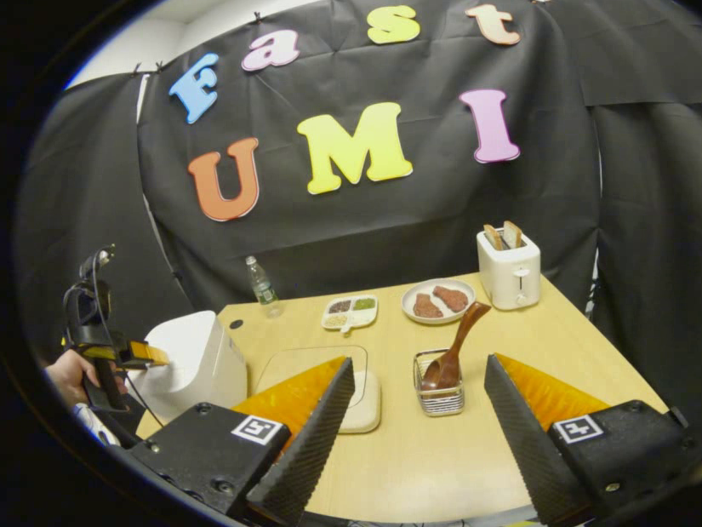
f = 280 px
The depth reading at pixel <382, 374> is 522mm.
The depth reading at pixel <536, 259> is 517mm.
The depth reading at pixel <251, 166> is 886mm.
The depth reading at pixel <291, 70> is 755mm.
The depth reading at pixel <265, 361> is 651mm.
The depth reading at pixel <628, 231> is 581mm.
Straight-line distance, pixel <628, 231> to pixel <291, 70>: 1426mm.
